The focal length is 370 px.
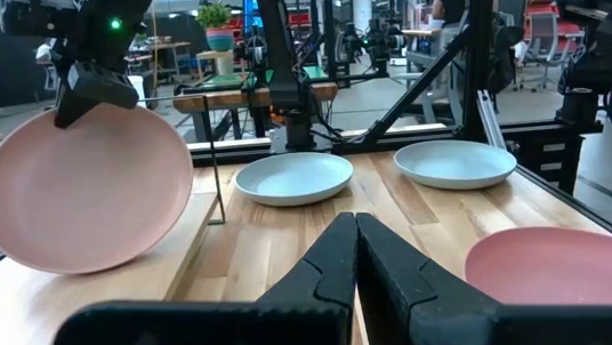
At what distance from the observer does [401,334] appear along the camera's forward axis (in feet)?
0.207

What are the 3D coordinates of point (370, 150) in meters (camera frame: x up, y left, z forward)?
(0.046, -0.132, 0.750)

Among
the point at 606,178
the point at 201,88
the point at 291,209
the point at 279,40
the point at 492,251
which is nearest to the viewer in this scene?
the point at 492,251

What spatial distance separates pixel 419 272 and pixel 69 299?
14.37 inches

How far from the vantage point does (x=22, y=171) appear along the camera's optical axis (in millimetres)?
394

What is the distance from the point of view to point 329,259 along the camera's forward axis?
0.241ft

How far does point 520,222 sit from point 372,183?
226 millimetres

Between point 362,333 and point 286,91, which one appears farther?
point 286,91

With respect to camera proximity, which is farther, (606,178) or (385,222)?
(606,178)

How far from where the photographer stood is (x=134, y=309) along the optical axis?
0.036 meters

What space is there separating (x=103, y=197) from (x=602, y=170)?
312.9 cm

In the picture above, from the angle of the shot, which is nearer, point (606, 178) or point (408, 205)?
point (408, 205)

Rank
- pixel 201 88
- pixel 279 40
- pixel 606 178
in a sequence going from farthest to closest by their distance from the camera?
1. pixel 606 178
2. pixel 201 88
3. pixel 279 40

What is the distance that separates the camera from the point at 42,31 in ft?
1.146

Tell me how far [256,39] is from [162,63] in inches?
124.75

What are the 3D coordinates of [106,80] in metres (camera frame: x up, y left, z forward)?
(0.086, 0.187, 0.353)

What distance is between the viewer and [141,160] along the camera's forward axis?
435 millimetres

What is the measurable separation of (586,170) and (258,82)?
2.391m

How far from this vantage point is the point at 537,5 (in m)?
4.560

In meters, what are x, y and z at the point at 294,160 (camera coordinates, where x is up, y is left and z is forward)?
(0.023, 0.022, 0.691)

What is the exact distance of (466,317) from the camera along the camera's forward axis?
42 millimetres

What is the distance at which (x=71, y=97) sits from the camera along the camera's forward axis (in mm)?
377

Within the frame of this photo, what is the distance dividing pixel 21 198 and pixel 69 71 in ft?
0.463
